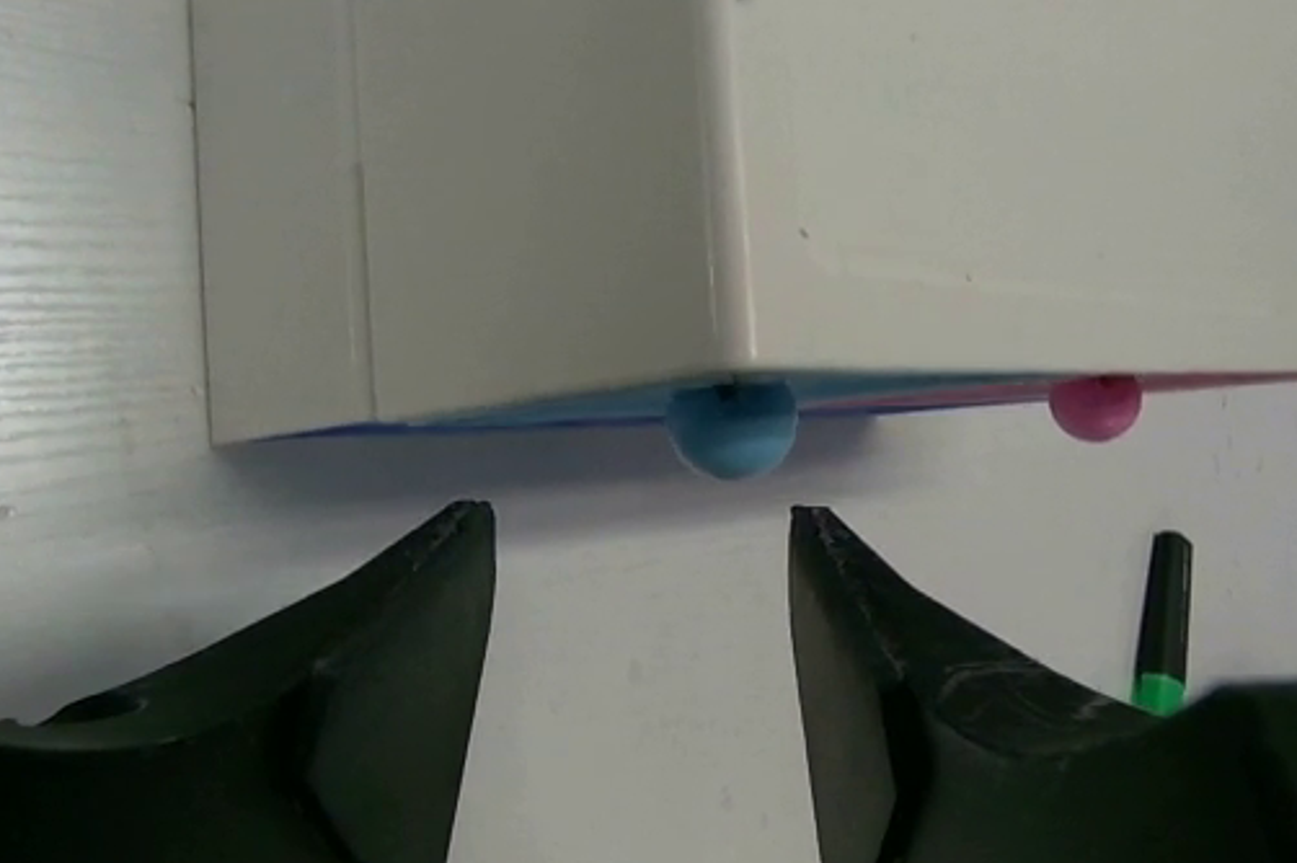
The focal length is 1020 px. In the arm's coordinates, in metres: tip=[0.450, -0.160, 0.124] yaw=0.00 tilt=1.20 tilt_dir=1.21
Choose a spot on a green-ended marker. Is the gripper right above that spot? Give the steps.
Green-ended marker: at (1161, 652)
Spot straight below the gripper: (326, 550)
Gap right in the picture ~ 0.399 m
Gap up in the picture ~ -0.037 m
Picture right, in the arm's axes = (cos(yaw), sin(yaw)) = (cos(0.00), sin(0.00)) = (1.000, 0.000)
Picture up, in the arm's axes = (-sin(yaw), cos(yaw)) = (0.000, 1.000)
Move = gap right * picture right + gap up * picture up = 0.399 * (1.000, 0.000) + (-0.037) * (0.000, 1.000) = (0.399, -0.037) m
Goal = tip + move = (0.450, -0.160) + (0.399, -0.037) = (0.849, -0.197) m
Length of the move = sqrt(0.399**2 + (-0.037)**2) = 0.401 m
Lined up (within 0.02 m)? 0.401 >= 0.02, so no
